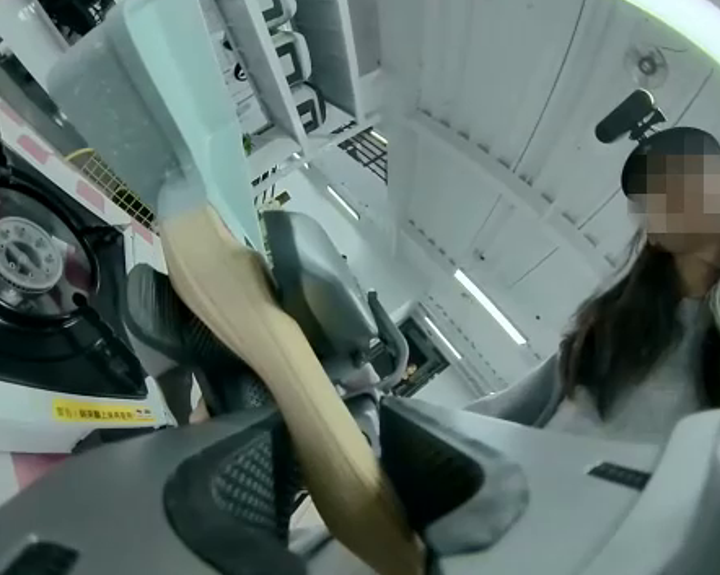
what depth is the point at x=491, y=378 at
about 4.70 metres

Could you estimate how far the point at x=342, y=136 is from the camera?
about 1.49 metres

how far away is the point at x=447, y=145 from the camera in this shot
about 2.12 metres

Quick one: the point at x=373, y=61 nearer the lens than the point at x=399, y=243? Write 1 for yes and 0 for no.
1

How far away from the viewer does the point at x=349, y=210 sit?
about 5.14 metres

